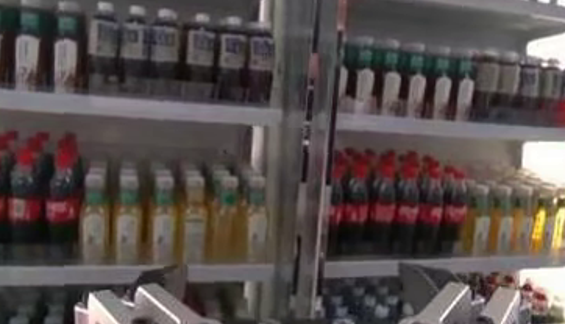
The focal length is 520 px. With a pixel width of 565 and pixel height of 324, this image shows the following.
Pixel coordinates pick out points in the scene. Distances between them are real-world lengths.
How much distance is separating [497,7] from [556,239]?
66.1 cm

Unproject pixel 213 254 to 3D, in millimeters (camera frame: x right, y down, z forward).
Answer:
(-159, 210, 1172)

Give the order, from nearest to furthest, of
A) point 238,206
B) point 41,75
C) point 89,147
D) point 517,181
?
point 41,75 < point 238,206 < point 89,147 < point 517,181

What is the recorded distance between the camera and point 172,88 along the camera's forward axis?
114.0 centimetres

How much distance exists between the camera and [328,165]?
3.609 feet

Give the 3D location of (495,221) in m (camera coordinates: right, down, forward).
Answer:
(0.567, 0.159, 1.396)

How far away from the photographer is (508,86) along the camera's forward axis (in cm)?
140.0

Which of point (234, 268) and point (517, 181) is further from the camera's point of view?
point (517, 181)

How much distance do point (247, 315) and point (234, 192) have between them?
33.1cm

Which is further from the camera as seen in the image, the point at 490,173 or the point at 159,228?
the point at 490,173

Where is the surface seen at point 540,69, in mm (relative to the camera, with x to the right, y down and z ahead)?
(706, -254, 1424)

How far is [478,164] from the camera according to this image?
67.61 inches

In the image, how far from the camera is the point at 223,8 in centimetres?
137.1

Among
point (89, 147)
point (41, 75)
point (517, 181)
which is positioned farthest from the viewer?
point (517, 181)

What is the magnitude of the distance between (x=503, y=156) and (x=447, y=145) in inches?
9.31

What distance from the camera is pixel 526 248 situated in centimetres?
143.5

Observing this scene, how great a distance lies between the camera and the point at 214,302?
4.273 feet

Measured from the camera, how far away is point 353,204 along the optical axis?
1.261 m

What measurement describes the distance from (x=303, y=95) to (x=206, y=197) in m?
0.328

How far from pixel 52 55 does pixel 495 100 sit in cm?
111.7

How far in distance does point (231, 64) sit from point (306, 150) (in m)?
0.270

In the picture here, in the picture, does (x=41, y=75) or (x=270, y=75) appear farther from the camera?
(x=270, y=75)

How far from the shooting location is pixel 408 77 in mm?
1311
